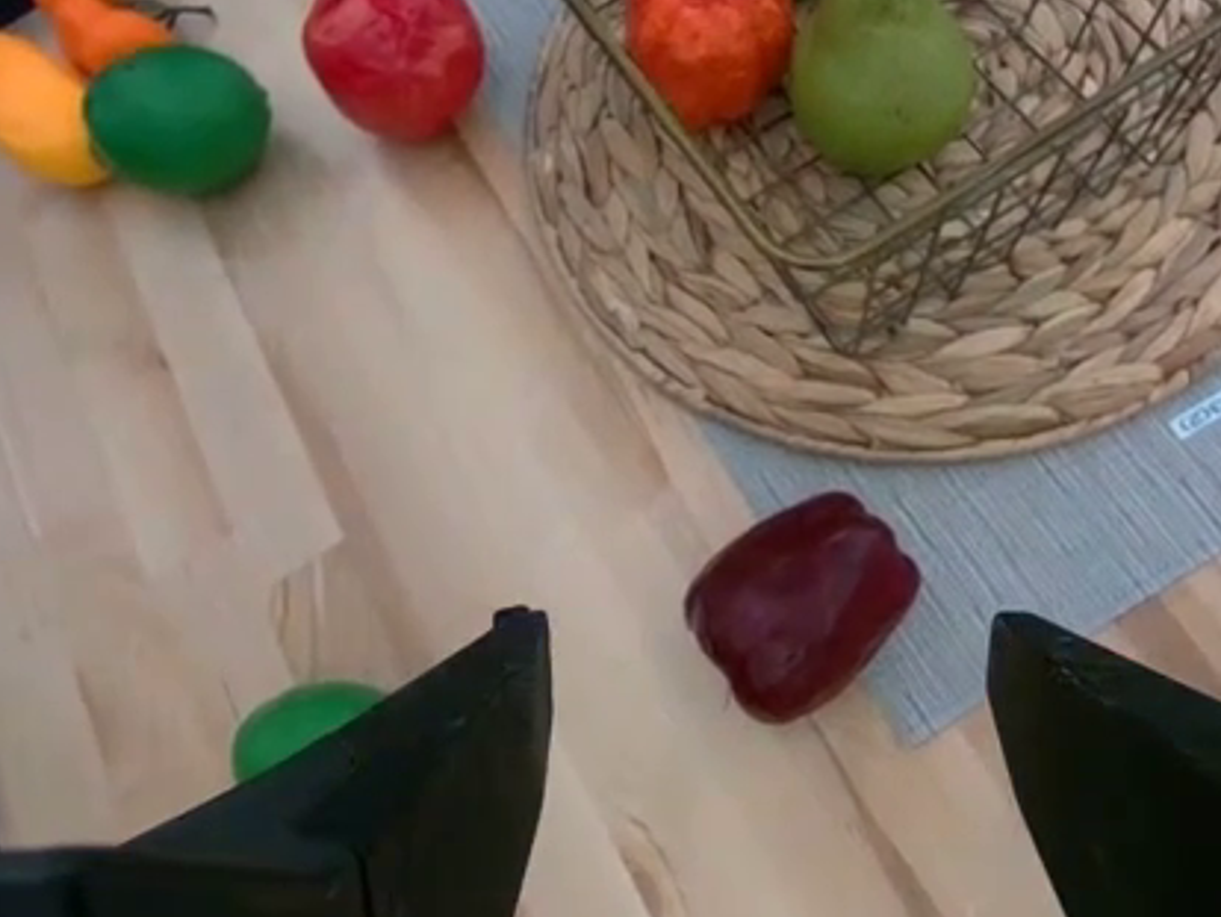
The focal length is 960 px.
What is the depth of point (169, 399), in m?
0.47
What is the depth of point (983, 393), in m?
0.39
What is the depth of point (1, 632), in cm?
44.6
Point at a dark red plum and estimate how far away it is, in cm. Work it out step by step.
Position in the image: (797, 602)
Endpoints: (718, 667), (893, 537)
Size in the image = sqrt((893 - 718)^2 + (667 - 537)^2) = 218 px
Real size: about 7.7 cm
Depth = focal length * real size / size in the image = 960 * 7.7 / 218 = 33.9 cm
